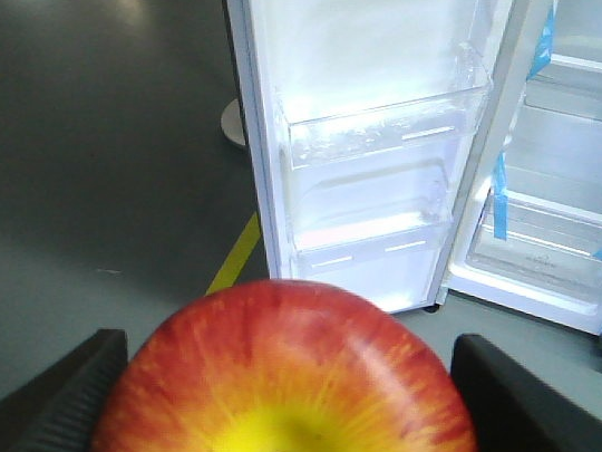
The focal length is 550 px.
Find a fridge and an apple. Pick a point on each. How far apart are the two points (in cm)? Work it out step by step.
Fridge: pixel (448, 137), depth ≈ 78.6 cm
Apple: pixel (280, 400), depth ≈ 9.3 cm
Gap in the image plane ≈ 28.1 cm
Depth gap = 78.6 - 9.3 = 69.3 cm
Distance = sqrt(gap in the image plane^2 + depth gap^2) = sqrt(28.1^2 + 69.3^2) = 74.8 cm
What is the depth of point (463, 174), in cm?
92.5
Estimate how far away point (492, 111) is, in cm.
82.3
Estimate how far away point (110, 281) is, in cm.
146.3
